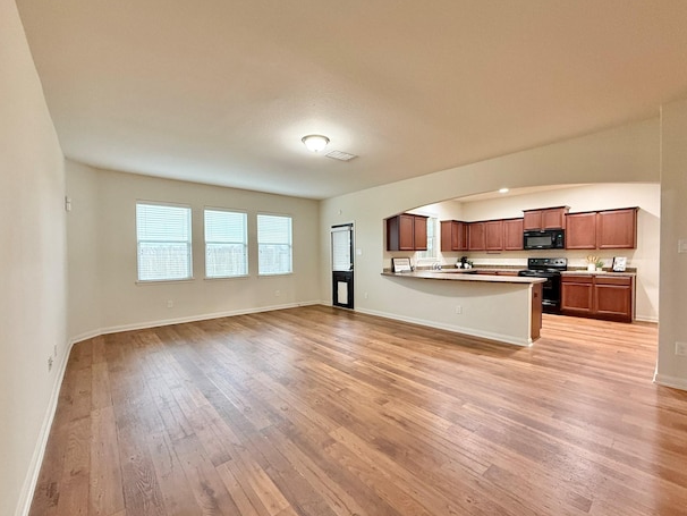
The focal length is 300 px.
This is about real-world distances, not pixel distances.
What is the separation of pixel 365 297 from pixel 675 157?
497cm

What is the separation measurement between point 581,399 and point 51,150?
5686mm

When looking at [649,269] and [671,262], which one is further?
[649,269]

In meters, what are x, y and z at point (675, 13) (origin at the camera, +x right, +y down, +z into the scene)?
(1.94, -1.43, 1.80)

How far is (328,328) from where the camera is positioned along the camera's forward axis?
5.32 meters

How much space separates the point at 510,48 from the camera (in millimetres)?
2092

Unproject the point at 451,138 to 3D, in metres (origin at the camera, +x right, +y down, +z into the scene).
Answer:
(1.31, -1.44, 3.72)

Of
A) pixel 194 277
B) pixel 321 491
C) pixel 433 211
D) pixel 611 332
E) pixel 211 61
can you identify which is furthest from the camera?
pixel 433 211

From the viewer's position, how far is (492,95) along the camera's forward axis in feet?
8.92

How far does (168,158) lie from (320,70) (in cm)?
309

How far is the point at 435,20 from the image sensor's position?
73.0 inches

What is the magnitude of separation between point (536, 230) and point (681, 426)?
17.3ft

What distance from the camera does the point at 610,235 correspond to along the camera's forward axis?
5.90m

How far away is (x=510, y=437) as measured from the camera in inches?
85.2

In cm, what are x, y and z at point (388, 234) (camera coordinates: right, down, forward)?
(94, -49, 639)

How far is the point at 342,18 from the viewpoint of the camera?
184 cm

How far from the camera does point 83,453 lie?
204 centimetres

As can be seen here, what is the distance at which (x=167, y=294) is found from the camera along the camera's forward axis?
565cm

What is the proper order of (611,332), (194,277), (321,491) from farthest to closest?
(194,277) → (611,332) → (321,491)

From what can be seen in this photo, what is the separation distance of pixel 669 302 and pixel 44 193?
19.6 feet

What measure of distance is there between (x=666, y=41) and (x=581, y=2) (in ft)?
2.88

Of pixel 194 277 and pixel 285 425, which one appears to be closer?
pixel 285 425

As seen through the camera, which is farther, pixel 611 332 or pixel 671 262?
pixel 611 332
